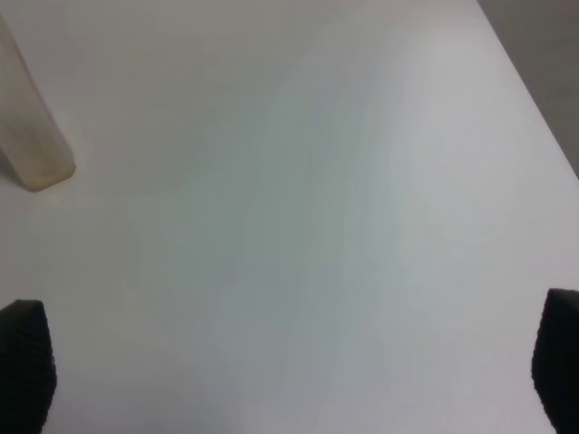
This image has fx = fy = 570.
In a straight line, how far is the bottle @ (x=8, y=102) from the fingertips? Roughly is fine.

I'd put it at 40 centimetres.

